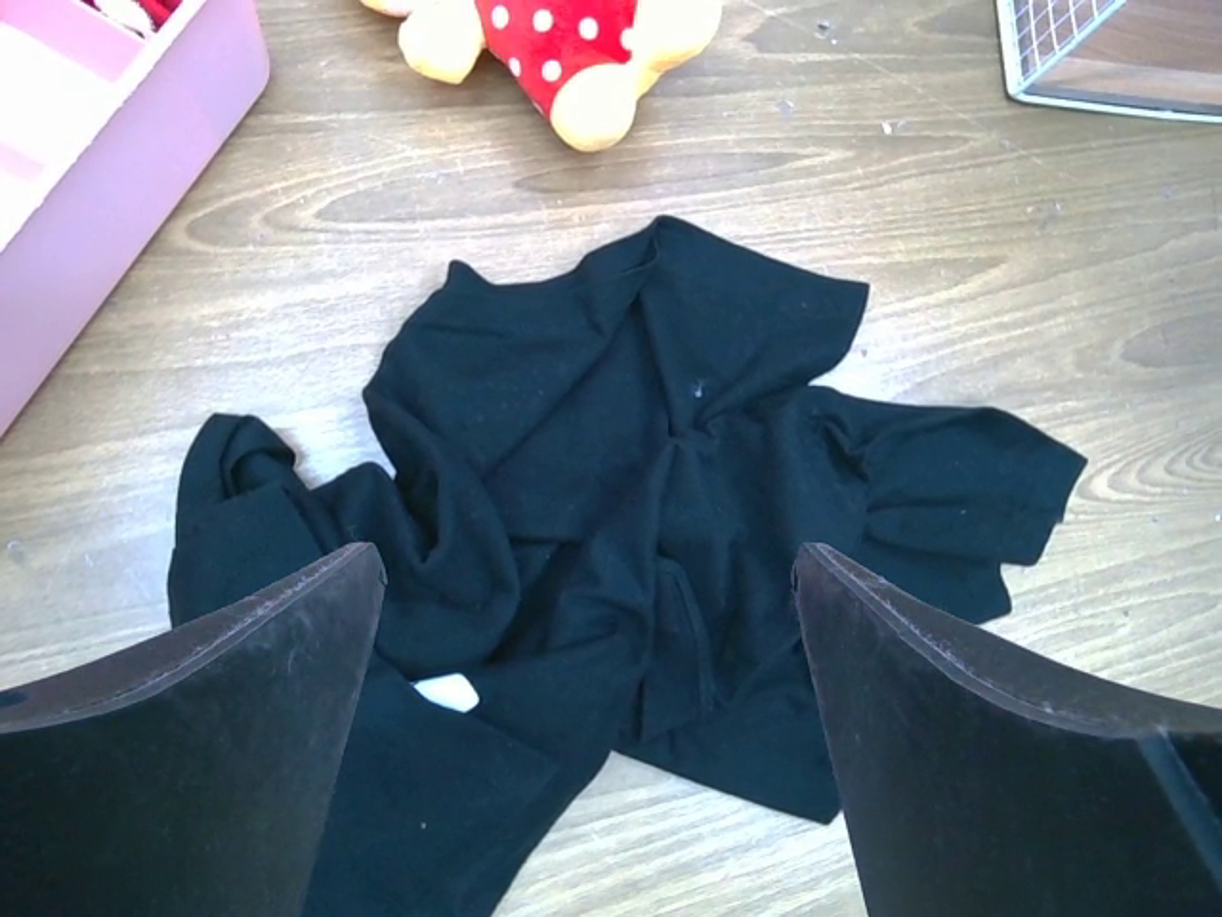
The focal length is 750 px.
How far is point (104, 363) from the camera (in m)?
0.324
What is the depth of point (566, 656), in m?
0.298
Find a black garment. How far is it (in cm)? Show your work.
Pixel: (617, 453)
Endpoints: (557, 278), (692, 777)
Size in pixels = sqrt((692 - 557)**2 + (777 - 278)**2) = 517 px
True size ~ 23.8 cm
Distance = focal length * true size / size in pixels = 750 * 23.8 / 517 = 34.5 cm
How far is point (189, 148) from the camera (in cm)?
31.7
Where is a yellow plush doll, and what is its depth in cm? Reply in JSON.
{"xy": [583, 58], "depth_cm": 32.8}
